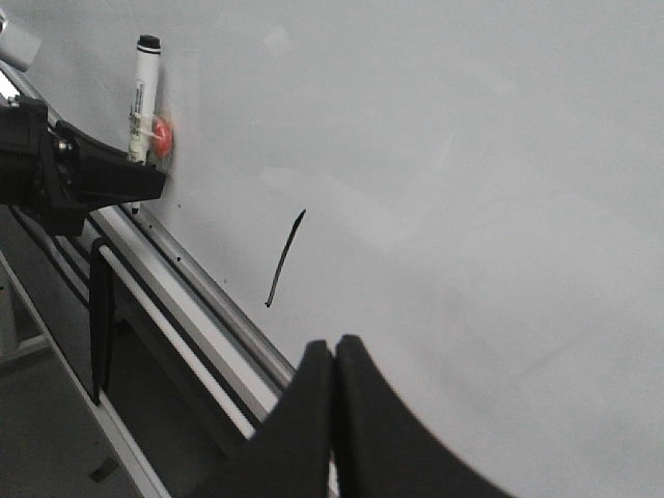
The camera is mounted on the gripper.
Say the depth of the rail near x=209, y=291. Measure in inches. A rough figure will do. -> I'd estimate 16 inches.
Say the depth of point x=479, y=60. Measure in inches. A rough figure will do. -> I'd estimate 8 inches.
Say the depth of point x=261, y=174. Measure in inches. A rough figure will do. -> I'd estimate 13 inches.
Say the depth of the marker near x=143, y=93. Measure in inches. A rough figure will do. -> I'd estimate 14 inches.
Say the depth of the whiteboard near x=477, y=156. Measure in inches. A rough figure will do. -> I'd estimate 9 inches.
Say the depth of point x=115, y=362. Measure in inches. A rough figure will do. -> I'd estimate 28 inches.
